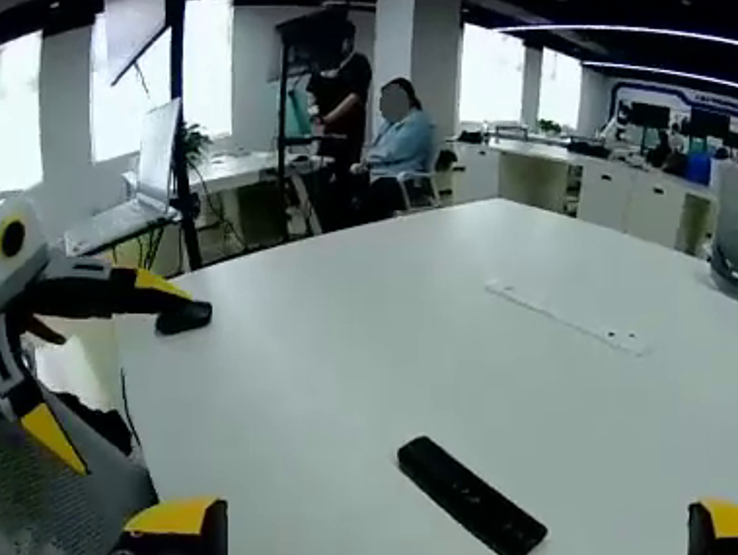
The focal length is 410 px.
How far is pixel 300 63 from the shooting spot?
6.407ft

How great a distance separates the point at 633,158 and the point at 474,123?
7.979 feet

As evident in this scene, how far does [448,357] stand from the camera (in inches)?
20.00

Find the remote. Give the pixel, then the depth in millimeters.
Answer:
(472, 497), 294 millimeters

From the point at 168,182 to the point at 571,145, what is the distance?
11.447ft

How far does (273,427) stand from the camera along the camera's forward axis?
1.343ft

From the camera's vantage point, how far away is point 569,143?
10.917 ft

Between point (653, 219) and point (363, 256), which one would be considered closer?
point (363, 256)

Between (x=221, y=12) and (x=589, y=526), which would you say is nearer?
(x=589, y=526)

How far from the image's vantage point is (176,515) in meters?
0.087

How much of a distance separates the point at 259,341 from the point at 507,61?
18.840ft

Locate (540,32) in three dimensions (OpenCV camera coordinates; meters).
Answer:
(2.194, -3.608, 4.743)

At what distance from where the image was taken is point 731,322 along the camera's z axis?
522 mm

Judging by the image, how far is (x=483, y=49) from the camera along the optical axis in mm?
4752

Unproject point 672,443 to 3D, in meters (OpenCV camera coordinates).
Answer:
(0.311, 0.170, 0.314)

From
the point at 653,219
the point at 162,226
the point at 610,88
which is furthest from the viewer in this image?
the point at 610,88

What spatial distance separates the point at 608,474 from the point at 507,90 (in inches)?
228.13

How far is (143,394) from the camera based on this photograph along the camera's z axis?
46.9cm
